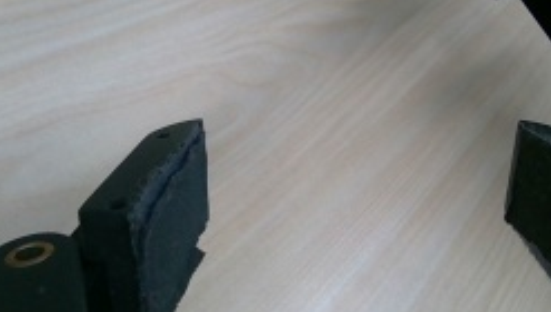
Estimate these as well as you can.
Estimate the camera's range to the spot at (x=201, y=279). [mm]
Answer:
The spot at (x=201, y=279) sits about 193 mm away.
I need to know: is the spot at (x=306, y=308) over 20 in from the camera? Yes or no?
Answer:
no
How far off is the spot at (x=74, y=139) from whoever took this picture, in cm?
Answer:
Around 18.8 cm.
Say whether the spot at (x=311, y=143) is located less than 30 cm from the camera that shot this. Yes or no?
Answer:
yes
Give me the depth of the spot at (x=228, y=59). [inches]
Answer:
That's 9.3 in.
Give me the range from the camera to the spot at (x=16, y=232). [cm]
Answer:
Roughly 16.9 cm from the viewpoint.
